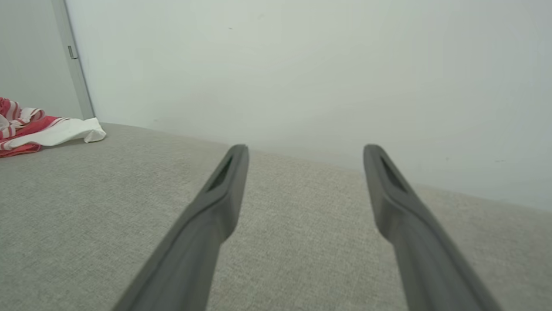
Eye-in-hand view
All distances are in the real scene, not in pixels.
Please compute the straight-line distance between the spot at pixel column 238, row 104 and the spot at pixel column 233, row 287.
0.477m.

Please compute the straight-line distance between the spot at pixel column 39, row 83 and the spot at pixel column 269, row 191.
0.839m.

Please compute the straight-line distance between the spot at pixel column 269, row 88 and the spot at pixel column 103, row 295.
0.447m.

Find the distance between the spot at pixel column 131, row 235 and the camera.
0.235m.

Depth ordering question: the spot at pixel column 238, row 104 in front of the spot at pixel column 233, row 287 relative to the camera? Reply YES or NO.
NO.

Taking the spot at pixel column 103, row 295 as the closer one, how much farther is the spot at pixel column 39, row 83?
0.609m.

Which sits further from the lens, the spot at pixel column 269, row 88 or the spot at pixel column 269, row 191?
The spot at pixel column 269, row 88.

